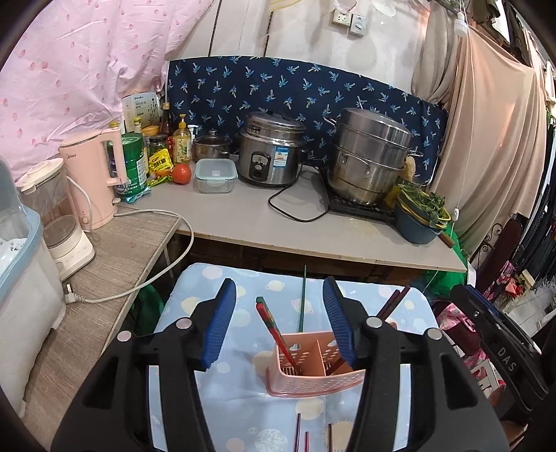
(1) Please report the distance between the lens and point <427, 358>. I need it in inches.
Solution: 2 in.
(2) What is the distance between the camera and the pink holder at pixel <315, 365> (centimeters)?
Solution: 26 cm.
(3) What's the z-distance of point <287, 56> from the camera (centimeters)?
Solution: 81 cm.
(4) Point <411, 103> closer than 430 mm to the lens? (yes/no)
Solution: No.
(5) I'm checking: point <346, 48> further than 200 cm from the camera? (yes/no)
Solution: No.
